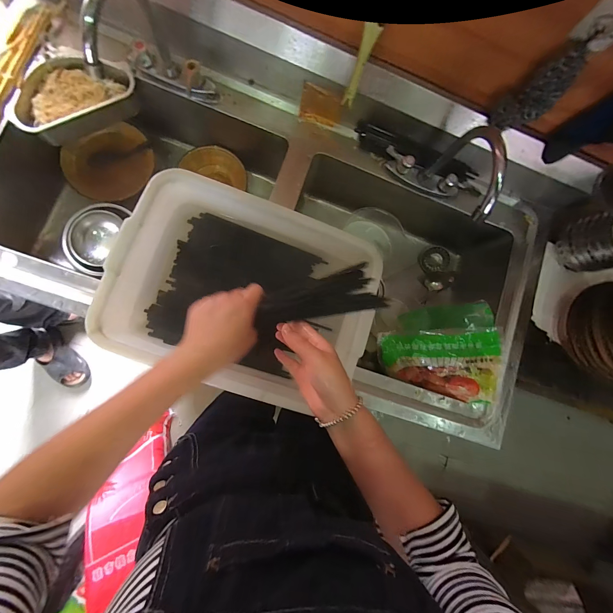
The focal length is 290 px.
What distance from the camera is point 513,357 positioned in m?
0.627

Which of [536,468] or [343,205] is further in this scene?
[536,468]

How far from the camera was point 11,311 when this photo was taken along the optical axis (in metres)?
0.805

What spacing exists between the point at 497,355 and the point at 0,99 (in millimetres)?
1045

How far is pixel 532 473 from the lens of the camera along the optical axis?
4.589ft

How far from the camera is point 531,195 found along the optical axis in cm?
68.6

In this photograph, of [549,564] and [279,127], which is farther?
[549,564]

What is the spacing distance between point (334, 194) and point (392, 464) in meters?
0.656

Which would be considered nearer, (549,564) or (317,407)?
(317,407)

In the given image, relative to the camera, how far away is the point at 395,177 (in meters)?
0.646

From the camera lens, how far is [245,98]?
1.991ft

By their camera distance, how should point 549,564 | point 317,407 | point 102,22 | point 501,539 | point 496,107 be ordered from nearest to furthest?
point 317,407 → point 496,107 → point 102,22 → point 501,539 → point 549,564

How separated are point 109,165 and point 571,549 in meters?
2.177

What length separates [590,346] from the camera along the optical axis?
0.558 m

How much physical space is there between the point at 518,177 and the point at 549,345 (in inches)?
15.57

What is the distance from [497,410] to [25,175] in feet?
3.583

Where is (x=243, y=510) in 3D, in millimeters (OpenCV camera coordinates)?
(-55, 179, 258)

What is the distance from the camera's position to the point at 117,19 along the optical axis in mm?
606

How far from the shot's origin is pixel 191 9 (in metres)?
0.530

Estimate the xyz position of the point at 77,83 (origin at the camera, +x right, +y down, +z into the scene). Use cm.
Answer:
(-43.4, -42.3, 55.9)

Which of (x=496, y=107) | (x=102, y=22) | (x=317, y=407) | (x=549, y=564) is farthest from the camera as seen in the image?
(x=549, y=564)

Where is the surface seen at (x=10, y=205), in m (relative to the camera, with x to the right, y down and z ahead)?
(-0.599, -0.203, 0.596)

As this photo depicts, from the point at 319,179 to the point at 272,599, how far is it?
75.8 centimetres
